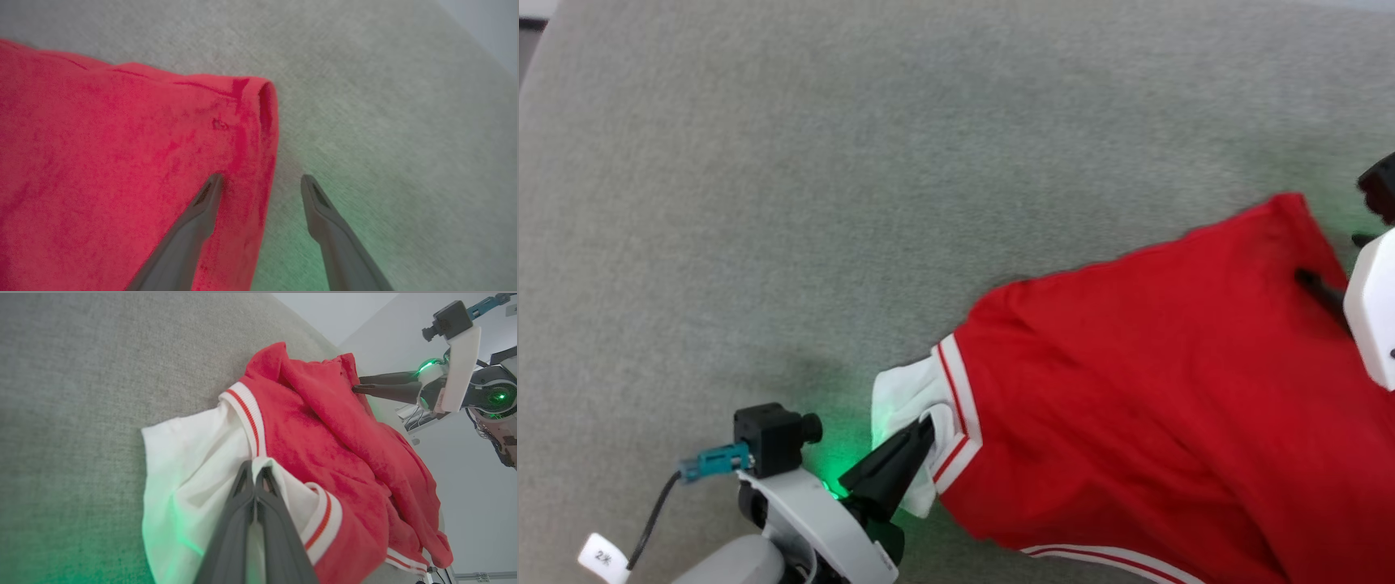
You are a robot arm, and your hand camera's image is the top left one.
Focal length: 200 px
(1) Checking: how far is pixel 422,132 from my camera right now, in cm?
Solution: About 10.3 cm.
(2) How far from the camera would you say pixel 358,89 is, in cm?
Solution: About 10.4 cm.
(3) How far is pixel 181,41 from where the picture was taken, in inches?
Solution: About 4.1 in.
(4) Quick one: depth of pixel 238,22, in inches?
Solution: About 4.2 in.
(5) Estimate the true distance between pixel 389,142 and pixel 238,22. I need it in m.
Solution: About 0.102 m.
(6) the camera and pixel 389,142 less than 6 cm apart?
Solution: No.
